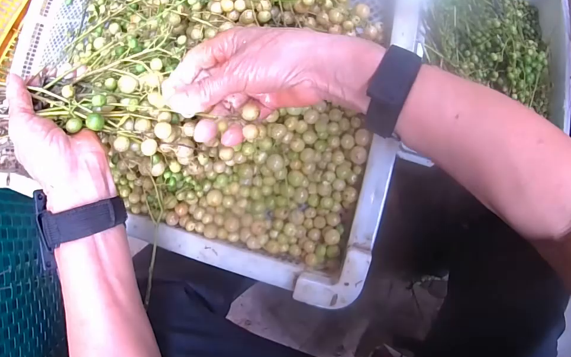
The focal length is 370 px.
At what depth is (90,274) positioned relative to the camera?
0.753 feet

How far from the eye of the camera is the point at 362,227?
1.121 ft

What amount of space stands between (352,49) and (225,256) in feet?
0.801

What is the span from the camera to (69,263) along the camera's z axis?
227mm

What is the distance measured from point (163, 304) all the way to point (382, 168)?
9.81 inches

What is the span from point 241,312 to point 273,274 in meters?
0.409

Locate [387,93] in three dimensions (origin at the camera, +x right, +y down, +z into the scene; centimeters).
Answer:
(6.5, -5.5, 22.2)

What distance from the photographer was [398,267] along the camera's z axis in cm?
66.2

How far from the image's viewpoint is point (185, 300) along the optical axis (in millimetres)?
351

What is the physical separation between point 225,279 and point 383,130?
1.005ft

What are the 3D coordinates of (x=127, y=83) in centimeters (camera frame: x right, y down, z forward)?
(-13.0, -8.2, 27.7)

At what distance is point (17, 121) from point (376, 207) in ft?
1.050

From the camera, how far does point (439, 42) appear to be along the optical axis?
0.487 meters

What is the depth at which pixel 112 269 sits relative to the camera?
0.797 ft

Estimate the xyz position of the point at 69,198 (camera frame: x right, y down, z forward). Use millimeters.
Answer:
(-152, 11, 226)

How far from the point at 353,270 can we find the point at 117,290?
20.1 cm

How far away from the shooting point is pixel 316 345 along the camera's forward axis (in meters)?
0.688

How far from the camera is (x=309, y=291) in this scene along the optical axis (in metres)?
0.327
